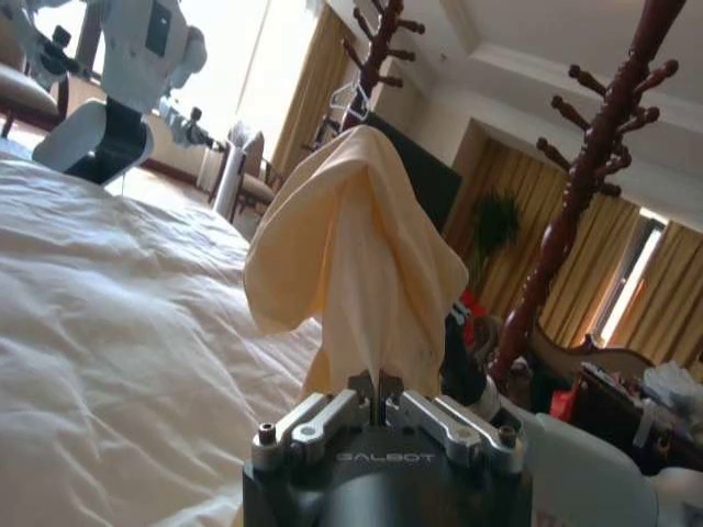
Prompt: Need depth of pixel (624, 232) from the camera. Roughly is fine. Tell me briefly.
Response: Somewhere near 4.4 meters.

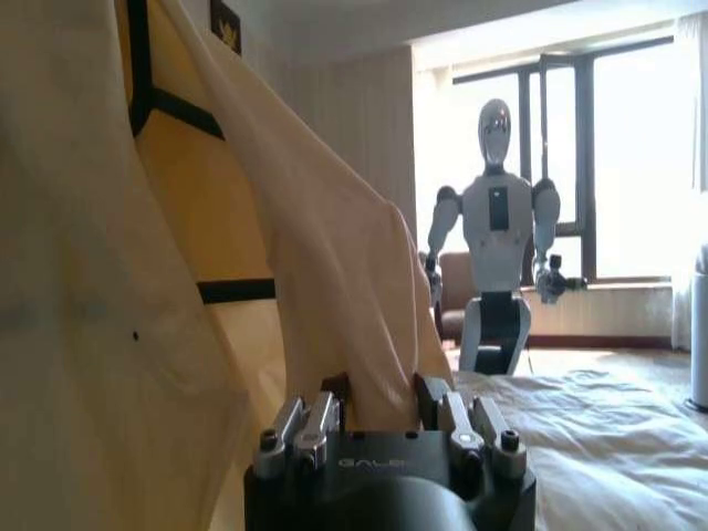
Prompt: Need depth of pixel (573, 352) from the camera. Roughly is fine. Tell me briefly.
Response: Somewhere near 3.5 meters.

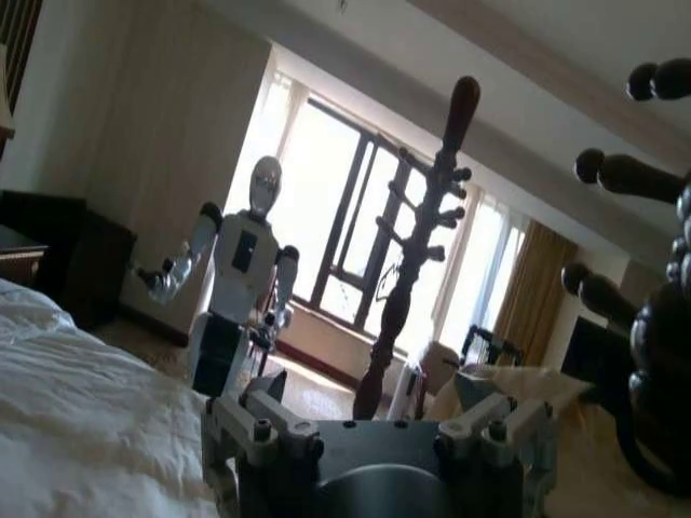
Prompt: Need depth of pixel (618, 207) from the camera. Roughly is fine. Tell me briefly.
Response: Somewhere near 3.4 meters.

